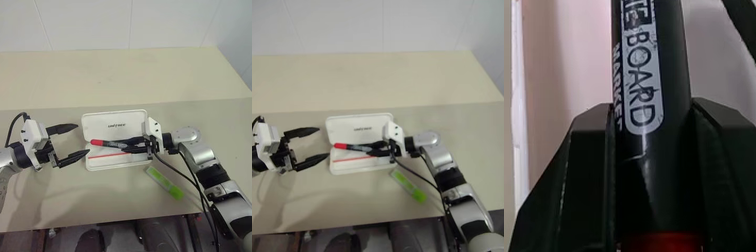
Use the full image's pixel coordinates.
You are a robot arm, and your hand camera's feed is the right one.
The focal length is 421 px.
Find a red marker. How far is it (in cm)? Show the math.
Pixel: (641, 40)
Edge pixels: (612, 64), (688, 60)
Span in pixels = √((688 − 612)² + (64 − 60)²) = 76 px
Physical span ≈ 1.7 cm
Distance = focal length × physical span ÷ span in pixels = 421 × 1.7 ÷ 76 = 9.4 cm
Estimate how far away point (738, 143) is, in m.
0.07
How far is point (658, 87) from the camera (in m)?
0.09
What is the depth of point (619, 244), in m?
0.08
